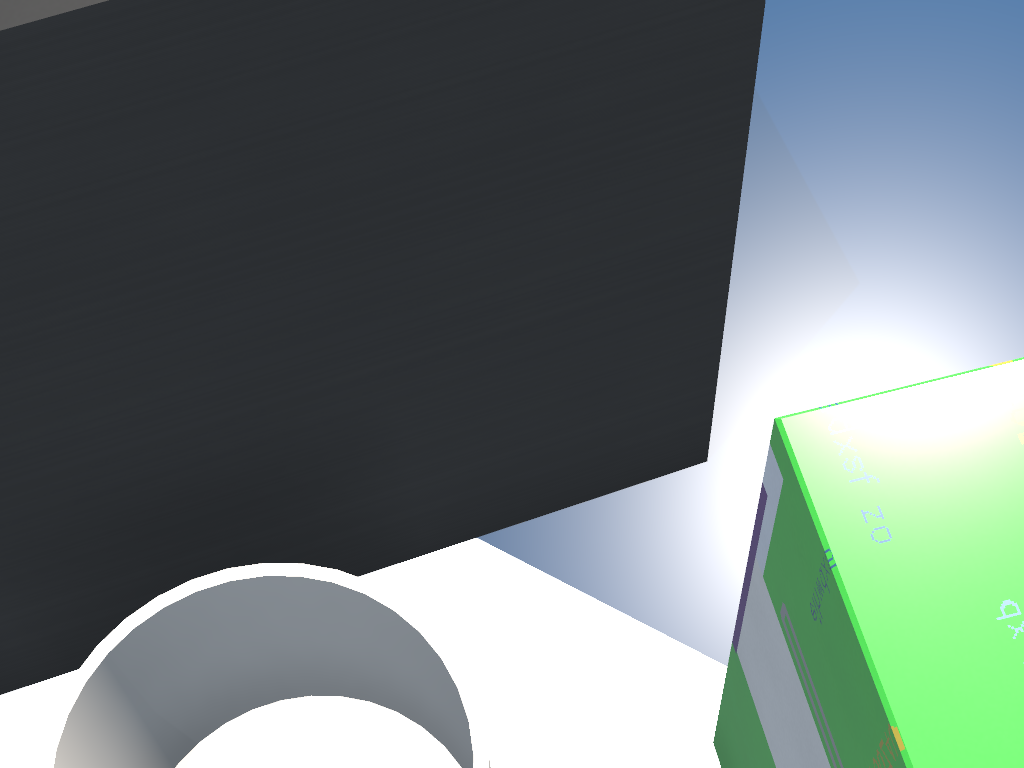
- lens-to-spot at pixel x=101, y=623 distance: 0.429 m
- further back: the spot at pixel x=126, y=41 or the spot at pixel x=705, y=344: the spot at pixel x=705, y=344
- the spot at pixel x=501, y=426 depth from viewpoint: 0.414 m
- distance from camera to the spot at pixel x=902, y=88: 0.527 m
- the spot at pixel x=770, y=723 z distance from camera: 0.352 m
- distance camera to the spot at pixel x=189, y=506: 0.396 m
